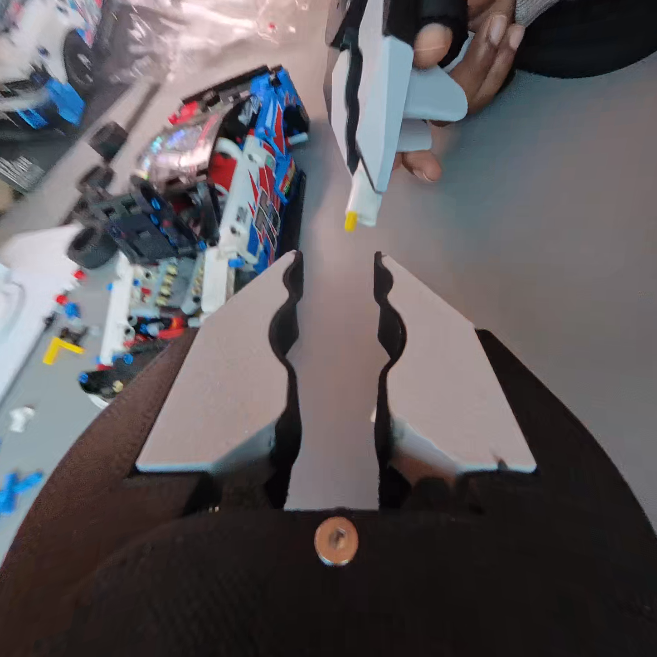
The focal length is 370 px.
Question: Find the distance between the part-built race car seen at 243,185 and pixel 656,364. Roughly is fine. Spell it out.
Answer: twenty-three centimetres

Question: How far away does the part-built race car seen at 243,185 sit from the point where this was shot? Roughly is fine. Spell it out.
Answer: twenty-three centimetres

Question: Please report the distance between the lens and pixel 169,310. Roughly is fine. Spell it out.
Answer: twenty-three centimetres

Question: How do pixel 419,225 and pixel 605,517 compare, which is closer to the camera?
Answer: pixel 605,517

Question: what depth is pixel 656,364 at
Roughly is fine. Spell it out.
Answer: fifteen centimetres

